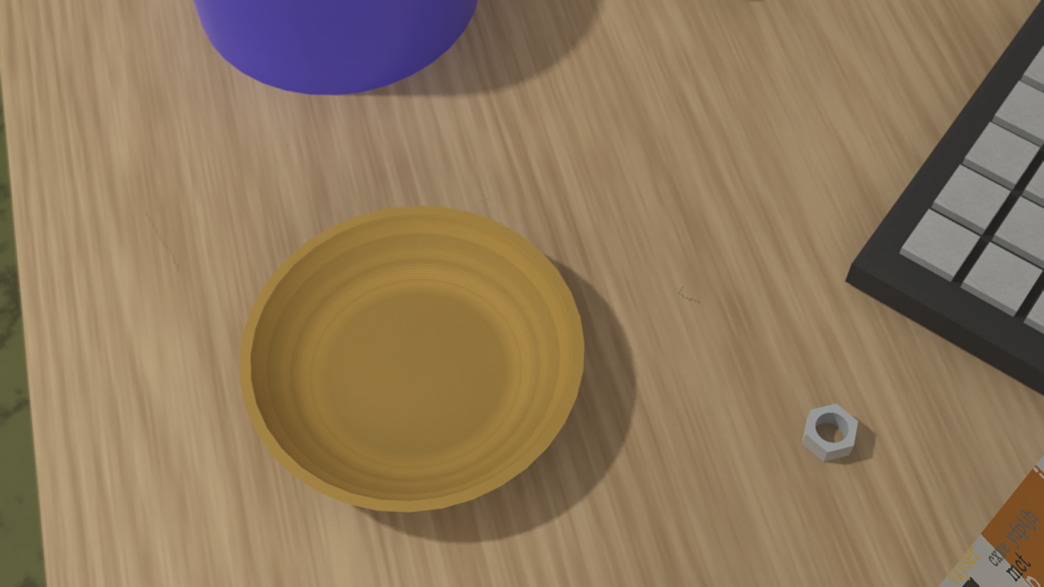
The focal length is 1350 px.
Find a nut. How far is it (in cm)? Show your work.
Location: (836, 419)
Edge pixels: (824, 461), (835, 404)
Apparent span = sqrt((835 - 824)^2 + (461 - 404)^2) = 58 px
Physical span: about 1.6 cm
Distance = focal length * physical span / apparent span = 1350 * 1.6 / 58 = 37.2 cm
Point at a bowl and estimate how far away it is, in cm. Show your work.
Location: (412, 358)
Edge pixels: (240, 378), (583, 338)
Apparent span = sqrt((583 - 240)^2 + (378 - 338)^2) = 345 px
Physical span: about 9.3 cm
Distance = focal length * physical span / apparent span = 1350 * 9.3 / 345 = 36.4 cm
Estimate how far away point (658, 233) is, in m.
0.401
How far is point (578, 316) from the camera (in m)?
0.368
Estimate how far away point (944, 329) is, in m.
0.376
